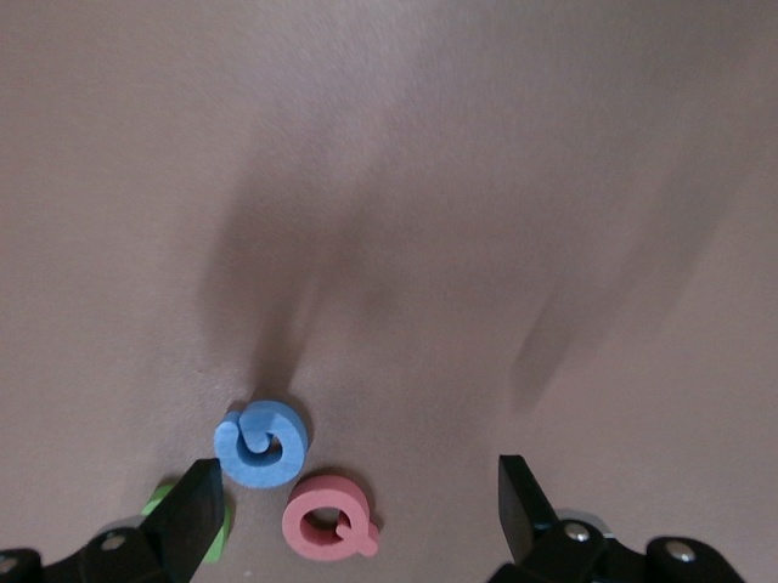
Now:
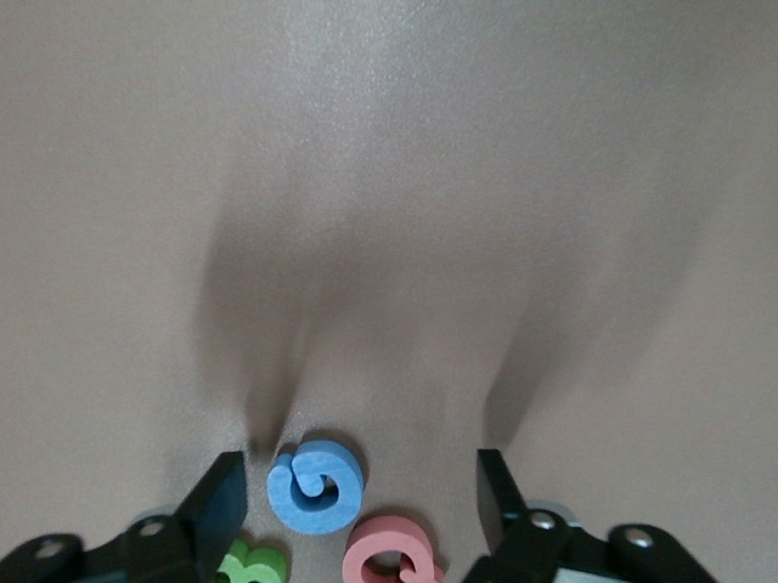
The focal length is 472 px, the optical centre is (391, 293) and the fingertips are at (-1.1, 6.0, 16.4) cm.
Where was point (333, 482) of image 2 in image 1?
[278, 441]
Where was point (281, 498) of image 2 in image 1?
[227, 452]
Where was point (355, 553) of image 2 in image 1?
[295, 507]
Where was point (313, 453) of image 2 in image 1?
[260, 412]
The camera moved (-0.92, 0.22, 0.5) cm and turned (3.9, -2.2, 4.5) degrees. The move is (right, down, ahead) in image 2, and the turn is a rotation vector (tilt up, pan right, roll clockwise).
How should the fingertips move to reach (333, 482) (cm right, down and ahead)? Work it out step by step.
Match in image 1: (278, 441)
Lens distortion: small
Corrected for the turn = (278, 441) rotated by (-3.9, 2.2, -4.5) degrees = (308, 484)
Shift in x = 308 − 333 = -25 px
Pixels from centre = 308 − 391 = -83 px
Depth = (focal length × move right − pixels from centre × move ahead) ÷ shift = (472 × (-0.92) − (-83) × 0.5) ÷ (-25) = (-434.24 − (-41.5)) ÷ (-25) = -392.74 ÷ (-25) = 15.7 cm
Right of the camera = (x − centre x) × depth ÷ focal length = (333 − 391) × 15.7 ÷ 472 = -1.9 cm
Down from the camera = (y − centre y) × depth ÷ focal length = (482 − 293) × 15.7 ÷ 472 = 6.3 cm
From the fingertips = (right, down, depth) − fingertips = (-1.9, 6.3, 15.7) − (-1.1, 6.0, 16.4) = (-0.8, 0.3, -0.7) cm
Between the fingers? yes
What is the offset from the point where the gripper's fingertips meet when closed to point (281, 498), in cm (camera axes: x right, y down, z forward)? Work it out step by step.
Match in image 1: (227, 452)
Lens distortion: small
Corrected for the turn = (227, 452) rotated by (-3.9, 2.2, -4.5) degrees = (257, 498)
Shift in x = 257 − 281 = -24 px
Pixels from centre = 257 − 391 = -134 px
Depth = (focal length × move right − pixels from centre × move ahead) ÷ shift = (472 × (-0.92) − (-134) × 0.5) ÷ (-24) = (-434.24 − (-67)) ÷ (-24) = -367.24 ÷ (-24) = 15.3 cm
Right of the camera = (x − centre x) × depth ÷ focal length = (281 − 391) × 15.3 ÷ 472 = -3.6 cm
Down from the camera = (y − centre y) × depth ÷ focal length = (498 − 293) × 15.3 ÷ 472 = 6.6 cm
From the fingertips = (right, down, depth) − fingertips = (-3.6, 6.6, 15.3) − (-1.1, 6.0, 16.4) = (-2.5, 0.6, -1.1) cm
Between the fingers? maybe
